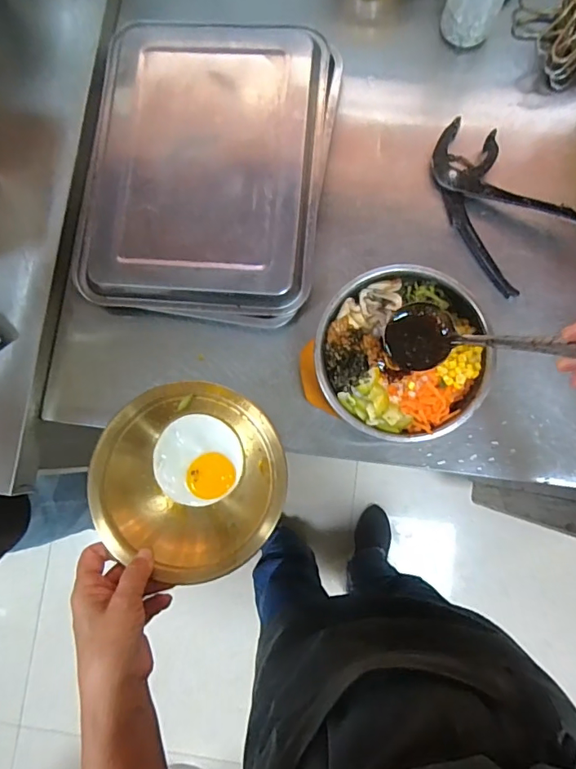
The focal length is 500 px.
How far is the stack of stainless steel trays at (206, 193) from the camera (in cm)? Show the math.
Edge pixels: (233, 25), (188, 318)
Physical size ≈ 37.6 cm
Size in the image = √((233 − 188)² + (318 − 25)²) = 296 px
Distance = focal length × physical size ÷ size in the image = 500 × 37.6 ÷ 296 = 63.5 cm
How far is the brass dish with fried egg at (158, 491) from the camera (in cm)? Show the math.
Edge pixels: (187, 382), (187, 585)
Physical size ≈ 18.8 cm
Size in the image = 585 − 382 = 203 px
Distance = focal length × physical size ÷ size in the image = 500 × 18.8 ÷ 203 = 46.3 cm
